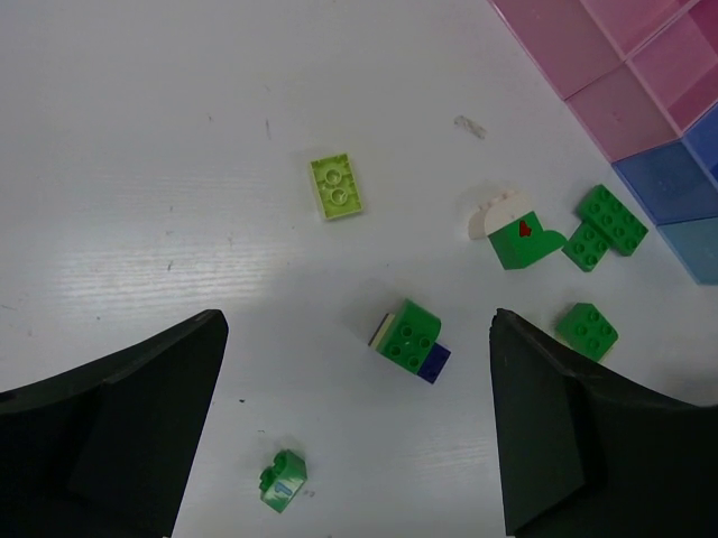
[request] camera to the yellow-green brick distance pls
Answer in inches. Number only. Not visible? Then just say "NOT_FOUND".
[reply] 13.9
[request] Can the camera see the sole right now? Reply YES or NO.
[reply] NO.
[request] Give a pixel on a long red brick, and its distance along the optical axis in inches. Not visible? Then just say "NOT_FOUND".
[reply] NOT_FOUND
